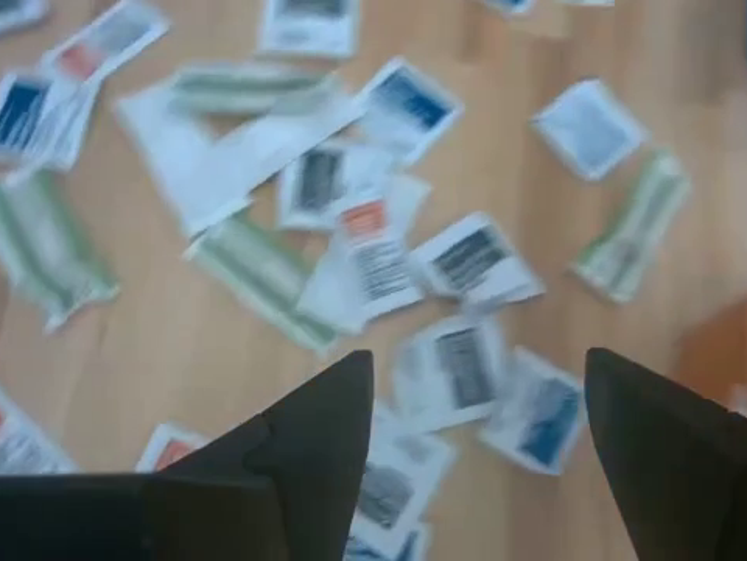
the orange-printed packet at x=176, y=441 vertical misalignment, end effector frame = 9.3 cm down
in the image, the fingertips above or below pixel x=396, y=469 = above
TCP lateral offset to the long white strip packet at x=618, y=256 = 8.6 cm to the right
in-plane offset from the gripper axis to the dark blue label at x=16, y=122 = 22.8 cm to the left; 4.3 cm up
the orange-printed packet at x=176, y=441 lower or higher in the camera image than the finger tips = lower
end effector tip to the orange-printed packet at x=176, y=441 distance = 18.4 cm
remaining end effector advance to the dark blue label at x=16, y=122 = 17.5 cm
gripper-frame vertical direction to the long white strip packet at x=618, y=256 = down
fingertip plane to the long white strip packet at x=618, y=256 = 15.9 cm
